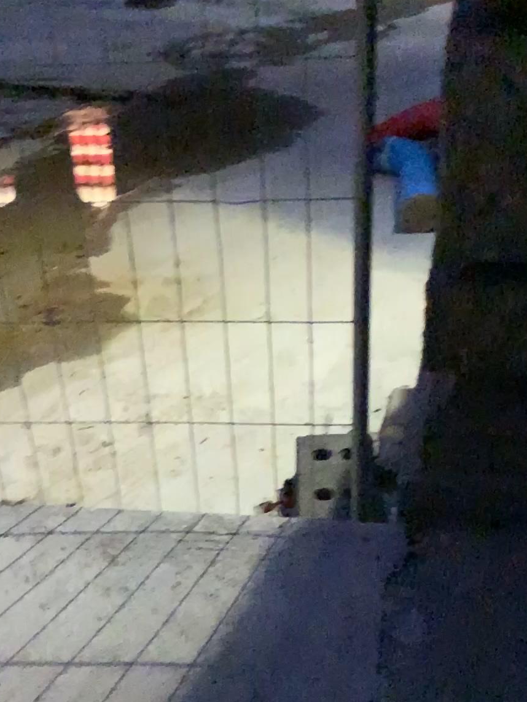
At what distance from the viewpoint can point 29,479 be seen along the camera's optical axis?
2952 millimetres

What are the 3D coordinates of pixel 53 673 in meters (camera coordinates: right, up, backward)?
(-0.43, -0.65, -1.94)

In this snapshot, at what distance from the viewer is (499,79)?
1.92m

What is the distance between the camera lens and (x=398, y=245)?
448 centimetres

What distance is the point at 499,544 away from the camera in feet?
7.35

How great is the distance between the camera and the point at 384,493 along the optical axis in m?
2.62

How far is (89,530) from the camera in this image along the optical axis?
2363 millimetres

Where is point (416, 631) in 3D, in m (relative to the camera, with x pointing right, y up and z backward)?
(0.32, -0.58, -1.99)

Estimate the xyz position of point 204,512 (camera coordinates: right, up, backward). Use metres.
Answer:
(-0.17, -0.47, -2.86)

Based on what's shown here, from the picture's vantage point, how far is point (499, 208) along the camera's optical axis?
202 cm

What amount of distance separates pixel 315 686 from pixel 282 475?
115 centimetres

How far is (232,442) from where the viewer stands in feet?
10.0

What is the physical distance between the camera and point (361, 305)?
100 inches
